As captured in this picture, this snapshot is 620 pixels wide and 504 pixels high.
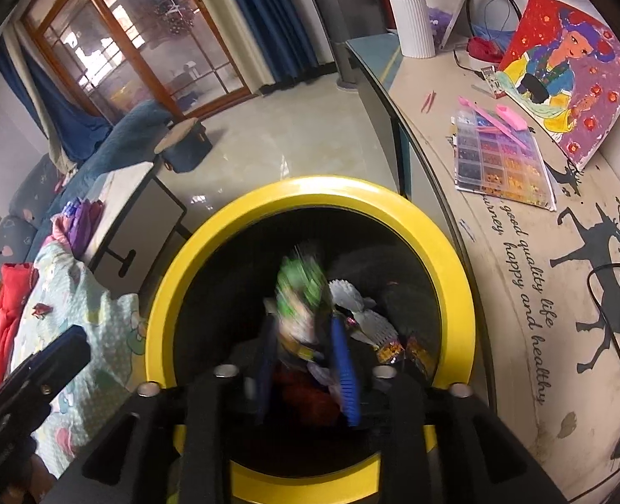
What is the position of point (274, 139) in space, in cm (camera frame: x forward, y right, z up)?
(127.5, -19.0, 60.1)

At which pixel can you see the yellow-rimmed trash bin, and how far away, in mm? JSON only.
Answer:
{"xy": [450, 254], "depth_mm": 152}

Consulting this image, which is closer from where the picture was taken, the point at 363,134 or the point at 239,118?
the point at 363,134

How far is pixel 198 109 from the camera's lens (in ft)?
6.308

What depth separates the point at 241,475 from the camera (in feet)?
0.401

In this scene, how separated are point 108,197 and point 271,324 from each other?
3.209 ft

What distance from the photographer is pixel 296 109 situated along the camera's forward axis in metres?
1.397

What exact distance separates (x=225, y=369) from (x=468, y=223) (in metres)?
0.274

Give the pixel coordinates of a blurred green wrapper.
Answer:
(302, 290)

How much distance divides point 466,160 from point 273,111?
5.025 ft

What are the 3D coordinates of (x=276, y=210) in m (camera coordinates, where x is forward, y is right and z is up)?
(0.246, -0.032, 0.040)

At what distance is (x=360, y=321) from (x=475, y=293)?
7.00 inches

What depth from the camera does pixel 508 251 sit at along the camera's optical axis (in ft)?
0.694

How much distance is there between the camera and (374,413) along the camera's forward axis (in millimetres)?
62

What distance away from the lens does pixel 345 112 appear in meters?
1.217

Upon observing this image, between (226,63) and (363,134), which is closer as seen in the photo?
(363,134)

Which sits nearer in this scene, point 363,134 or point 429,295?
point 429,295

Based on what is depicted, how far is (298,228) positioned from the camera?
262mm

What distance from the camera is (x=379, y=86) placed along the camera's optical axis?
461 millimetres
